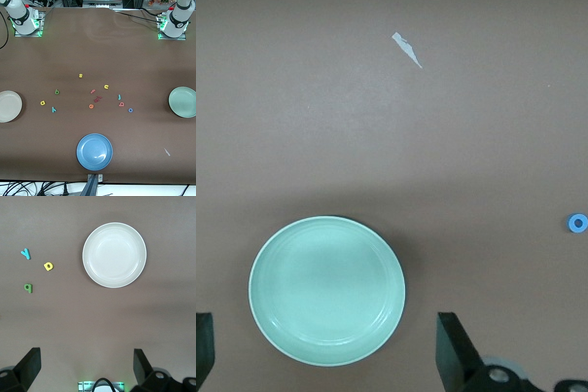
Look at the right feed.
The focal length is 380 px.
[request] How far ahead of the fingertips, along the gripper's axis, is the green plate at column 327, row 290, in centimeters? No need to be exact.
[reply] Around 32 centimeters forward.
